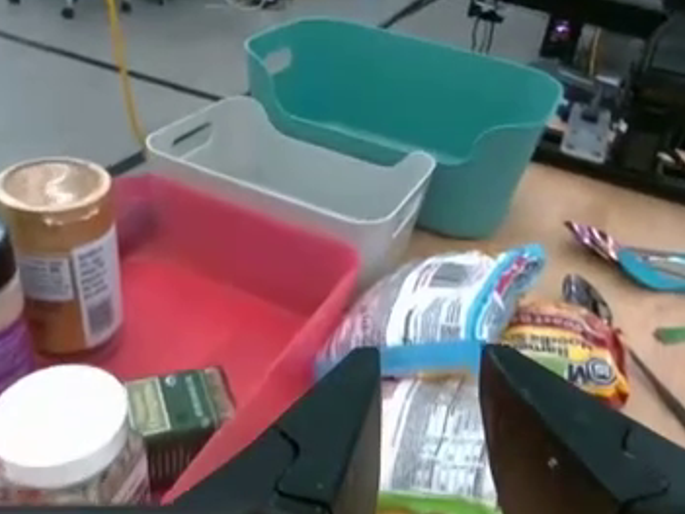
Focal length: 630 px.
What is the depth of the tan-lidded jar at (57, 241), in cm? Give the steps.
True size ≈ 10.8 cm
Endpoints: (48, 159), (70, 352)
Size in the image = √((70 − 48)² + (352 − 159)²) = 194 px
Depth = focal length × true size / size in the image = 630 × 10.8 / 194 = 35.1 cm
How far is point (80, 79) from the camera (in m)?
2.878
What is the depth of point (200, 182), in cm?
43.4
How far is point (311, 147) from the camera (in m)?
0.547
